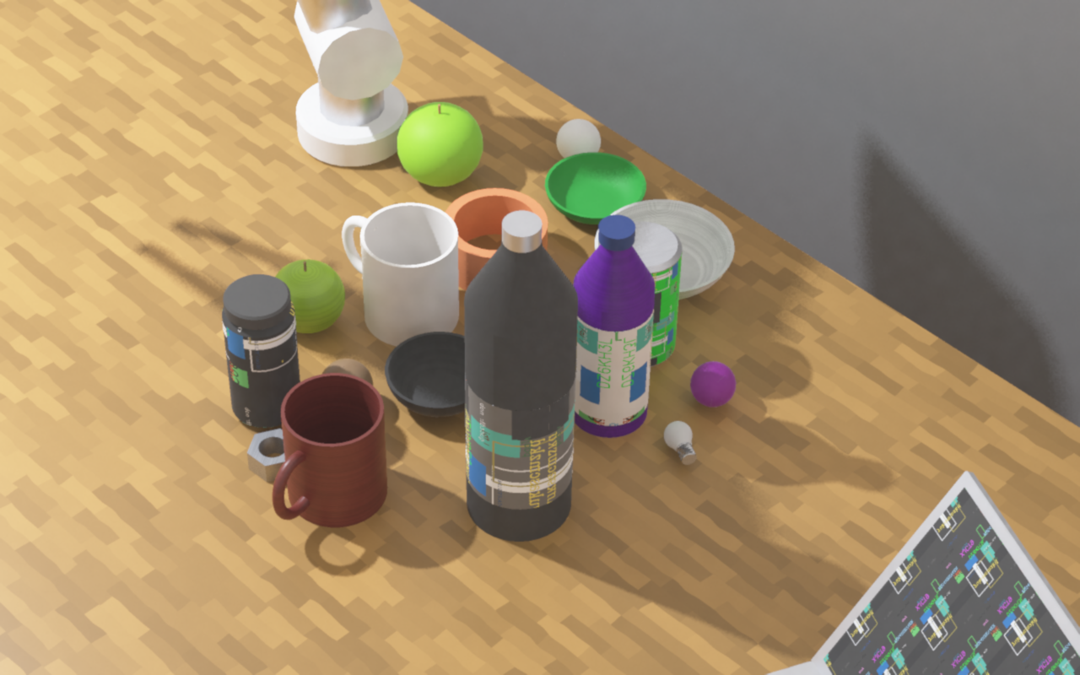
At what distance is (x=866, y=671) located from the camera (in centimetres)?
184.5

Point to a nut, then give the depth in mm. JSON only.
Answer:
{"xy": [265, 448], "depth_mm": 2054}

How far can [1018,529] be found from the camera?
6.600ft

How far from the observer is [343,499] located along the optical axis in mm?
1980

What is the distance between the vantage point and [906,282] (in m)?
2.50

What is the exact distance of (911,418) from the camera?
2103 millimetres

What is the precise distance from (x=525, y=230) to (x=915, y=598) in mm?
403

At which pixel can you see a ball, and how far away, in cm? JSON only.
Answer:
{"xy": [713, 384], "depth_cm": 208.1}

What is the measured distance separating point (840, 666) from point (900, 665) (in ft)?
0.21

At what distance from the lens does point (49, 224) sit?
2.27m

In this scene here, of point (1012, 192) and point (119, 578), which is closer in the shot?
point (119, 578)

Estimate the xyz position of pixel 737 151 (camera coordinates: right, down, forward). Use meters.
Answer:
(0.213, -0.200, 2.598)

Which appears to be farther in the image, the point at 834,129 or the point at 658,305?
the point at 834,129

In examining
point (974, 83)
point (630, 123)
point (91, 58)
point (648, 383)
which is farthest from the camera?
point (630, 123)

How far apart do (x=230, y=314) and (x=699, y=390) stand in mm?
409

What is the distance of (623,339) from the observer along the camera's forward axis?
6.562 ft

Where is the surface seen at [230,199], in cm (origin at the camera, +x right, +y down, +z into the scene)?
(-29.4, -13.1, 229.9)

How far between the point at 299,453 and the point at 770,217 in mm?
831

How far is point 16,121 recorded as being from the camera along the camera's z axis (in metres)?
2.38
